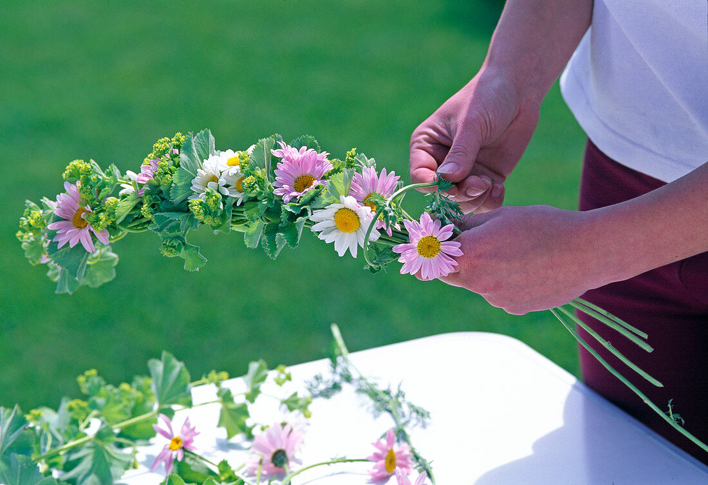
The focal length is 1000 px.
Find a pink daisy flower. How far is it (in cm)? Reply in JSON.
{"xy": [74, 221], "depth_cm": 63.9}
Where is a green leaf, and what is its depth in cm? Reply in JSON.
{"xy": [190, 163], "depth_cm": 62.6}
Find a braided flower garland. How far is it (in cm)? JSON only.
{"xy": [233, 204], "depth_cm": 62.5}
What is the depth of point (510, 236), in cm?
62.7
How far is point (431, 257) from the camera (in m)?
0.617
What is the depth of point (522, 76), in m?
0.770
